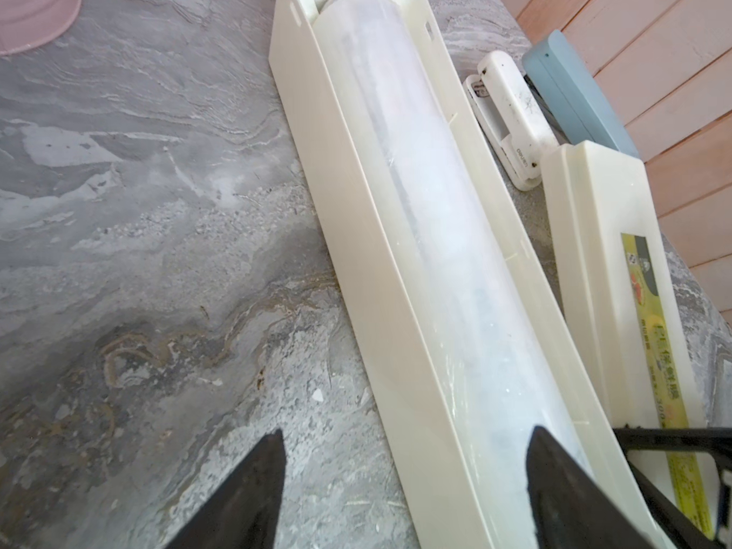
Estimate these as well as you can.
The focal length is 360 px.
- how far should the hand go to the side and up or down to be in front of the yellow-green label
A rough figure will do.
- right 15 cm, down 10 cm
- Report the distance the yellow-green label lies ahead of the fingertips along the gripper's heading. A rough figure will do.
- 6 cm
